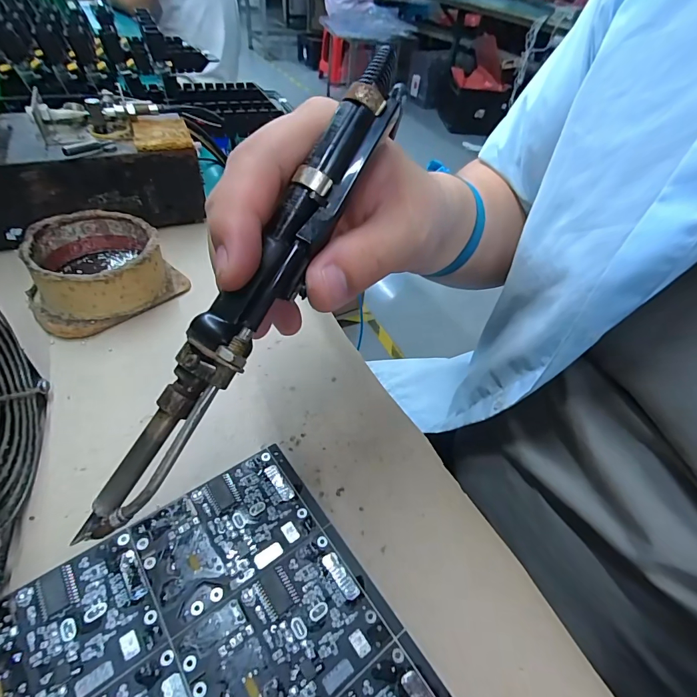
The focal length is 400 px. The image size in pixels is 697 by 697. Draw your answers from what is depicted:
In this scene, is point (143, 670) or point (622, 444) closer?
point (143, 670)

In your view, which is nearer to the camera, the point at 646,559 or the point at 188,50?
the point at 646,559

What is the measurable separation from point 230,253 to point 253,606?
128 millimetres

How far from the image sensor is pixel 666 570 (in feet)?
0.63

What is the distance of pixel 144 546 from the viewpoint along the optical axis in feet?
0.52

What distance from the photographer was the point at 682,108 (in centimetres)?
17.9

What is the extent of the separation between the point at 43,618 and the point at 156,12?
1510mm

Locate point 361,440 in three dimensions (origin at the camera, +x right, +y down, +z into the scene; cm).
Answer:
(0.8, 5.4, 23.2)

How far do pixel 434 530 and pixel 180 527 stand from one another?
0.12 meters

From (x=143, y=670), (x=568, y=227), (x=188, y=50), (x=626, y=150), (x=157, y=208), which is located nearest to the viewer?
(x=143, y=670)

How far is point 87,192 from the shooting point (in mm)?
318

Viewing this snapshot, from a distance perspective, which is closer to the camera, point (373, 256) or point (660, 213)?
point (373, 256)

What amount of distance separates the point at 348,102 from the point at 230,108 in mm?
472

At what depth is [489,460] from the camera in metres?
0.30

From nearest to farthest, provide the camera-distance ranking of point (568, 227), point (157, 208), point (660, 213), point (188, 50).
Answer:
point (660, 213) → point (568, 227) → point (157, 208) → point (188, 50)

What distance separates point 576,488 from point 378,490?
12.0cm

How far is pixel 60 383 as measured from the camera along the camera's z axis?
24.0cm

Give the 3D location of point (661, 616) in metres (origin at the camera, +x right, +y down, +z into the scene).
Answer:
(0.164, 0.140, 0.209)

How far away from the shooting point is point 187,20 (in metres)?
1.20

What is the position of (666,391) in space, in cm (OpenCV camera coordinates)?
(16.1, 2.2, 20.2)

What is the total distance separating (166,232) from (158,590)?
30.0 centimetres

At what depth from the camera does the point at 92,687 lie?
127 millimetres

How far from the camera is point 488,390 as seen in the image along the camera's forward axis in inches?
12.08
